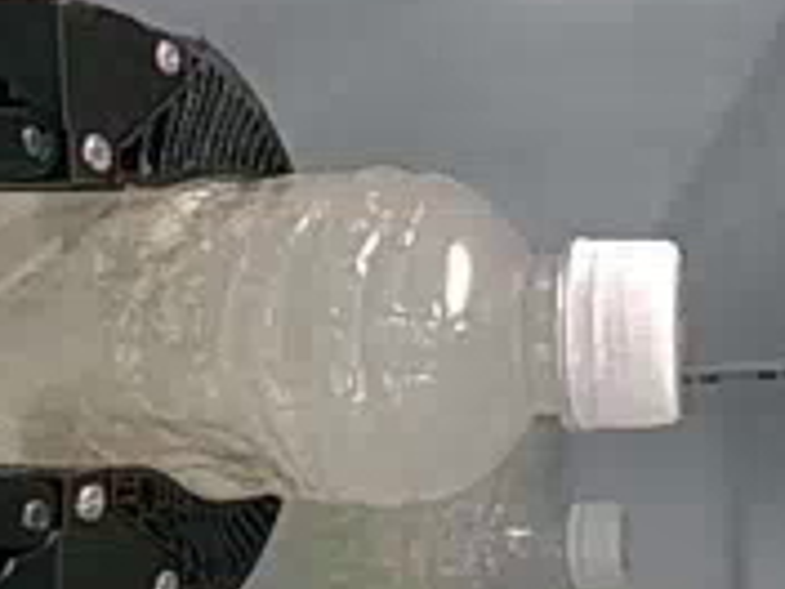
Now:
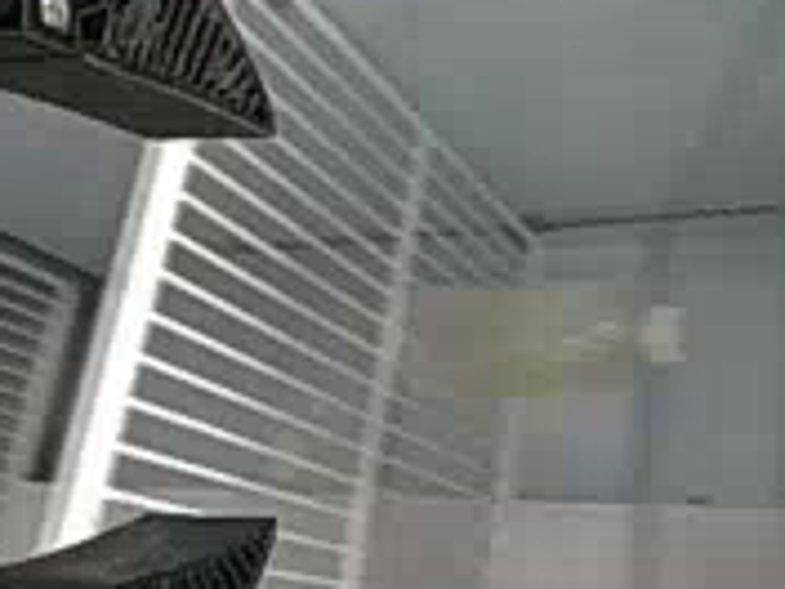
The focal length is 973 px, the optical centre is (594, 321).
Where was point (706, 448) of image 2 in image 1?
out of view
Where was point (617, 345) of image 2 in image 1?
[520, 562]
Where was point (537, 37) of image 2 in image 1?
[424, 104]
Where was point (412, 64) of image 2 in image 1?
hidden
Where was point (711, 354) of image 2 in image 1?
[632, 574]
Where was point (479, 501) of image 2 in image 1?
out of view
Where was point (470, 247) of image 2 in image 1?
hidden
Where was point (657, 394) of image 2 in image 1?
out of view
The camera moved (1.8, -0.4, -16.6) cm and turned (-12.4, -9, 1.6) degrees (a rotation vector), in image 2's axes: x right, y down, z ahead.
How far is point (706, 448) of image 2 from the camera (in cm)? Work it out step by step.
Match in image 1: out of view, so can't triangulate
Depth ≈ 62.9 cm
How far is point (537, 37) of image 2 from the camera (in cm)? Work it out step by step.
Match in image 1: (424, 104)
Lens distortion: small
With the camera's turn undone = (424, 104) rotated by (12.4, 9, -1.6) degrees = (563, -124)
Disparity in y = -124 − 37 = -161 px
Pixels from centre = -124 − 321 = -445 px
Depth = (focal length × move down − pixels from centre × move ahead) ÷ disparity = (973 × (-0.4) − (-445) × (-16.6)) ÷ (-161) = (-389.2 − 7387) ÷ (-161) = -7776.2 ÷ (-161) = 48.3 cm
